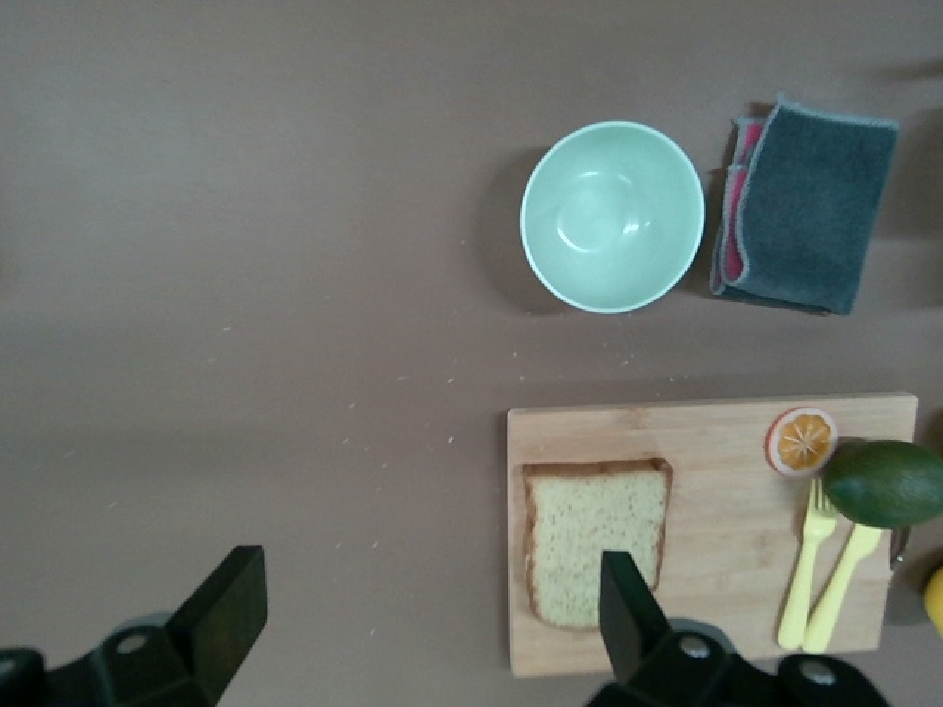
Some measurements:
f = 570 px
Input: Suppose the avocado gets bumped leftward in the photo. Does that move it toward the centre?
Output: Yes
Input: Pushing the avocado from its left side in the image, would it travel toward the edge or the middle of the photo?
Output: The edge
